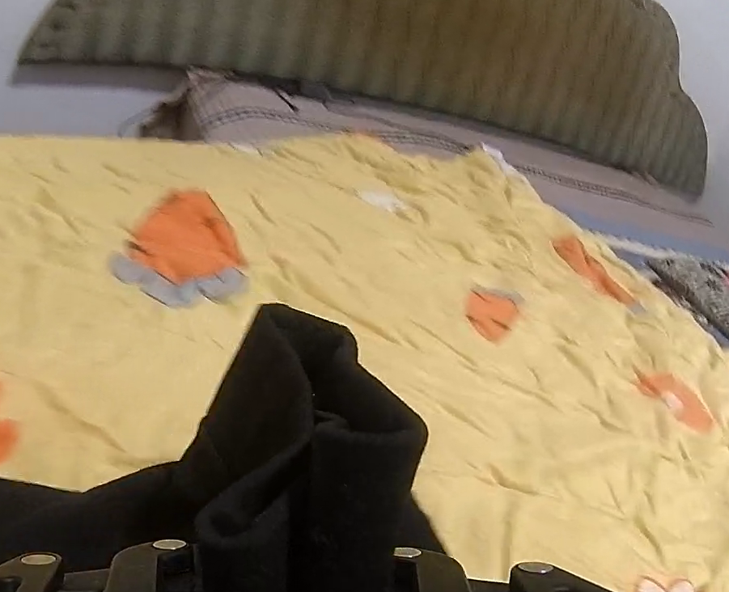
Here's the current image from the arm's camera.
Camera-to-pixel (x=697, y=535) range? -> Roughly 13.2 in
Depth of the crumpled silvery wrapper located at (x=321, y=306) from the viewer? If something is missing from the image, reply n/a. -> n/a
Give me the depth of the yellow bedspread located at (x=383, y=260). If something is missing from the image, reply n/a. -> Roughly 21.5 in
